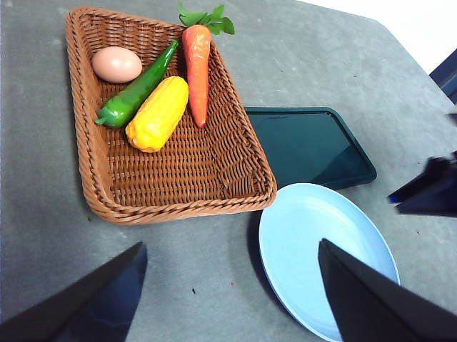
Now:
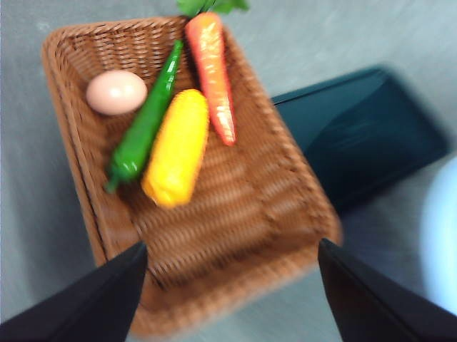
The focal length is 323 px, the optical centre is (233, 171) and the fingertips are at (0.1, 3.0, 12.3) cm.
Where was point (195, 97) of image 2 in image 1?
[181, 80]
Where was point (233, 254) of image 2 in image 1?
[188, 200]
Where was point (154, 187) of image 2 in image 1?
[138, 128]
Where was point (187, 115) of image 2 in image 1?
[172, 89]
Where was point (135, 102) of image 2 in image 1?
[130, 75]
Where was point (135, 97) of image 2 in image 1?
[131, 72]
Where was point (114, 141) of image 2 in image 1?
[106, 99]
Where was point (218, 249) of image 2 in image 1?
[175, 194]
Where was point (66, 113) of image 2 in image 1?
[77, 63]
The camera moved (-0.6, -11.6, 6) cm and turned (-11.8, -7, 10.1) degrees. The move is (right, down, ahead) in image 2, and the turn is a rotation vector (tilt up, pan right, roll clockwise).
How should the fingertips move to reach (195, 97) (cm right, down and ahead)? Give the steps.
In image 1: (181, 80)
Lens distortion: small
Corrected for the turn = (181, 80) rotated by (11.8, 7, -10.1) degrees = (196, 13)
Disparity in y = 13 - 97 = -84 px
Pixels from centre = 13 - 171 = -158 px
Depth = (focal length × move down - pixels from centre × move ahead) / disparity = (323 × (-11.6) - (-158) × 6) / (-84) = (-3746.8 - (-948)) / (-84) = -2798.8 / (-84) = 33.3 cm
Right of the camera = (x - centre x) × depth / focal length = (195 - 233) × 33.3 / 323 = -3.9 cm
Down from the camera = (y - centre y) × depth / focal length = (97 - 171) × 33.3 / 323 = -7.6 cm
Offset = (right, down, depth) - fingertips = (-3.9, -7.6, 33.3) - (0.1, 3.0, 12.3) = (-4.0, -10.6, 21.0) cm
Would closing now pinch that exact spot? no
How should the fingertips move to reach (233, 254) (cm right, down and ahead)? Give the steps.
In image 1: (188, 200)
Lens distortion: small
Corrected for the turn = (188, 200) rotated by (11.8, 7, -10.1) degrees = (228, 137)
Disparity in y = 137 - 254 = -117 px
Pixels from centre = 137 - 171 = -34 px
Depth = (focal length × move down - pixels from centre × move ahead) / disparity = (323 × (-11.6) - (-34) × 6) / (-117) = (-3746.8 - (-204)) / (-117) = -3542.8 / (-117) = 30.3 cm
Right of the camera = (x - centre x) × depth / focal length = (233 - 233) × 30.3 / 323 = 0.0 cm
Down from the camera = (y - centre y) × depth / focal length = (254 - 171) × 30.3 / 323 = 7.8 cm
Offset = (right, down, depth) - fingertips = (0.0, 7.8, 30.3) - (0.1, 3.0, 12.3) = (-0.1, 4.8, 18.0) cm
Would closing now pinch that exact spot? no
